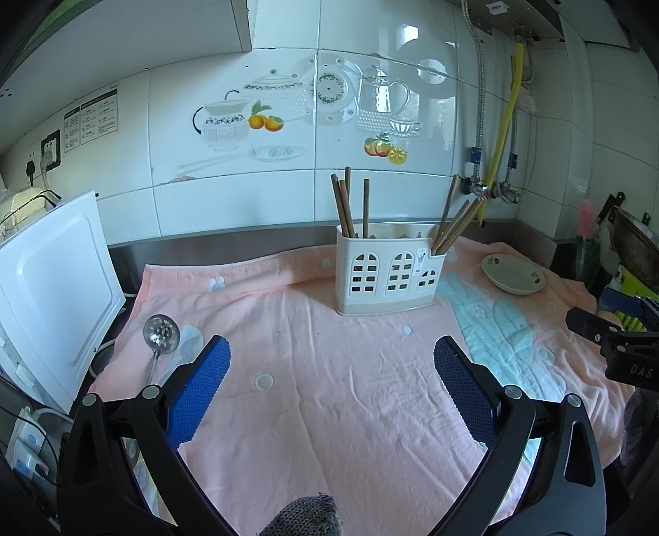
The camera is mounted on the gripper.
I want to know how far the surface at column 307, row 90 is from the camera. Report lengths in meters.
Somewhere near 0.387 meters.
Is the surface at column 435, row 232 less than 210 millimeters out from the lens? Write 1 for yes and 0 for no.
0
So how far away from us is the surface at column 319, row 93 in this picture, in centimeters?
39.5 centimeters.
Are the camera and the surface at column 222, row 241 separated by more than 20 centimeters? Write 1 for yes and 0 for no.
1
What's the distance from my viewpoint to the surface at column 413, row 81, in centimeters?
41.3 centimeters or so.
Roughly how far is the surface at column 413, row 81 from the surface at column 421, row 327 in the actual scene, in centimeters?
About 49.5 centimeters.
